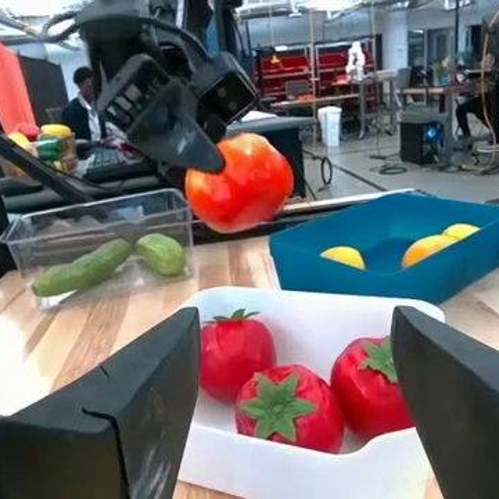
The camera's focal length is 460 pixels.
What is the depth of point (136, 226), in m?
0.583
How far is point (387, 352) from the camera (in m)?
0.290
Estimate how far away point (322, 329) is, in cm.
35.3
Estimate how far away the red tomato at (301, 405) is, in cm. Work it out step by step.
True span ≈ 6.4 cm
Edge pixels: (239, 393), (341, 414)
Apparent span = √((341 - 239)² + (414 - 393)²) = 104 px
Distance from the camera = focal length × true span / apparent span = 460 × 6.4 / 104 = 28.3 cm
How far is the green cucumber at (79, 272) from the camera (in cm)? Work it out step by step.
True span ≈ 13.0 cm
Edge pixels: (35, 293), (131, 250)
Apparent span = √((131 - 35)² + (293 - 250)²) = 105 px
Distance from the camera = focal length × true span / apparent span = 460 × 13.0 / 105 = 57.0 cm
